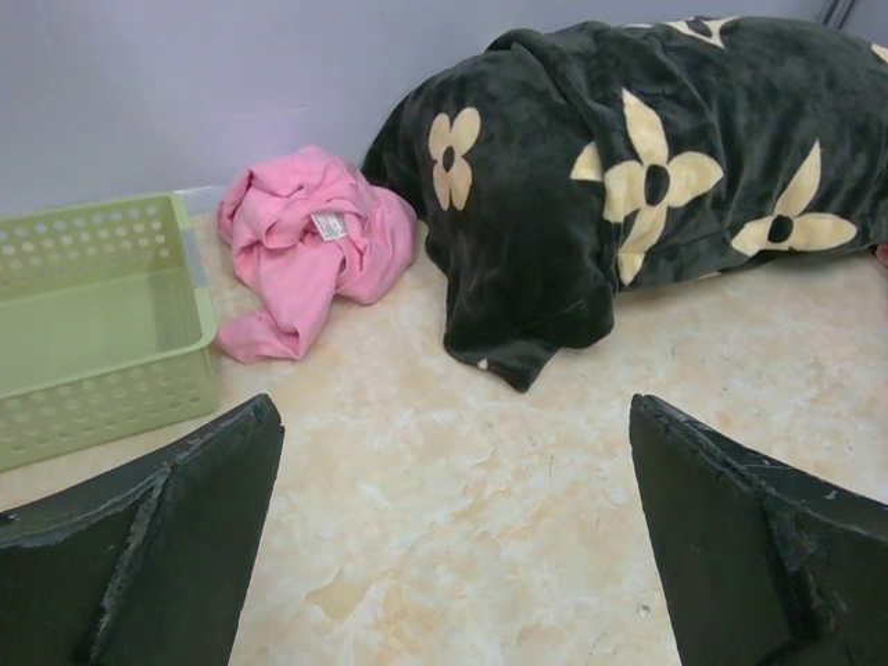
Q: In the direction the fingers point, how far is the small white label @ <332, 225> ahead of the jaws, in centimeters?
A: Around 36.1 centimeters to go.
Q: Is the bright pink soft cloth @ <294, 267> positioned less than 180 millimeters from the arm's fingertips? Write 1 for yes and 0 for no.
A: 0
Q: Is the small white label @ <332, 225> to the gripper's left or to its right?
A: I'd say left.
